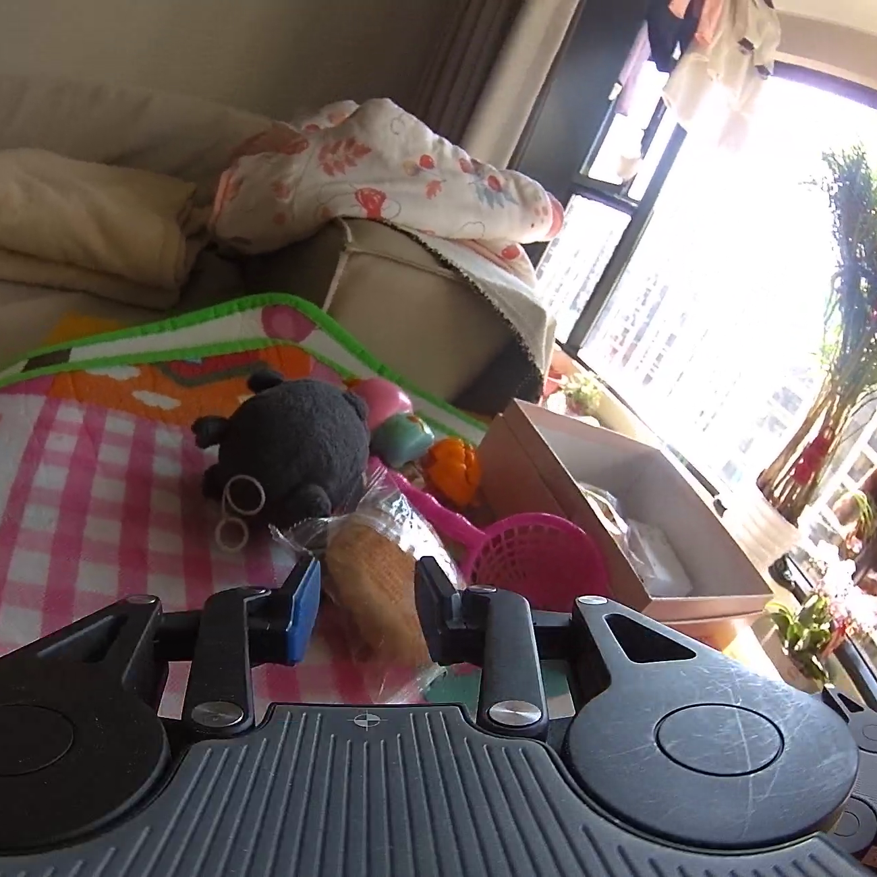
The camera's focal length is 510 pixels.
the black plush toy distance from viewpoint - 9 inches.
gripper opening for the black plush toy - 4 inches.
